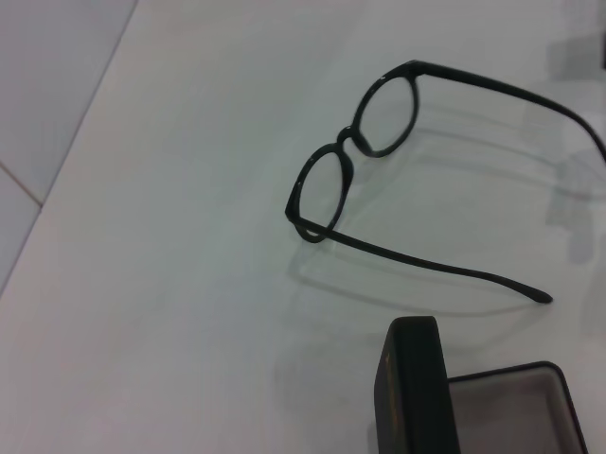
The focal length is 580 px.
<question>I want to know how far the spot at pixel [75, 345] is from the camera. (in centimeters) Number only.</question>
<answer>38.3</answer>
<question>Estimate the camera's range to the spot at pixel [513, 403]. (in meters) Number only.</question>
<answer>0.263</answer>
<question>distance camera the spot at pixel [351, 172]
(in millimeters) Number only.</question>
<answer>372</answer>
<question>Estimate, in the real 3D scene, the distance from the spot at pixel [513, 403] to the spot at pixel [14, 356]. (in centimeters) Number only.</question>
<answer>31.8</answer>
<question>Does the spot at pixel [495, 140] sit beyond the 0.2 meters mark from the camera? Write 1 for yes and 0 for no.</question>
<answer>1</answer>
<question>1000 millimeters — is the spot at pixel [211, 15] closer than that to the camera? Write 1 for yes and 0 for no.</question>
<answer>1</answer>
